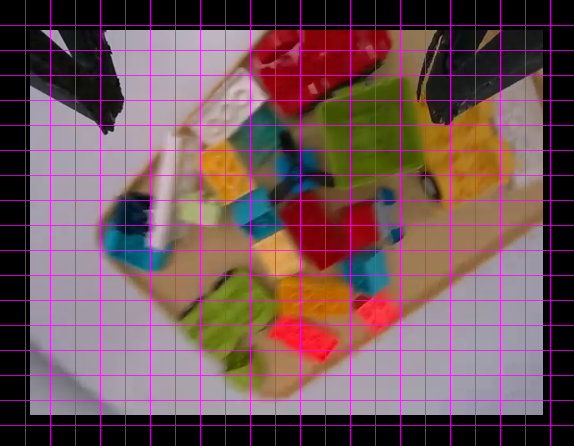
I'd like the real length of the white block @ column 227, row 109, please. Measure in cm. It's 6.6 centimetres long.
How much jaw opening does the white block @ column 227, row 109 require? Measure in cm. 3.5 centimetres or so.
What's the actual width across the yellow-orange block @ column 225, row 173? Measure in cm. Around 3.7 centimetres across.
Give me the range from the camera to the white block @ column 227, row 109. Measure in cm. The camera is 25.7 centimetres from the white block @ column 227, row 109.
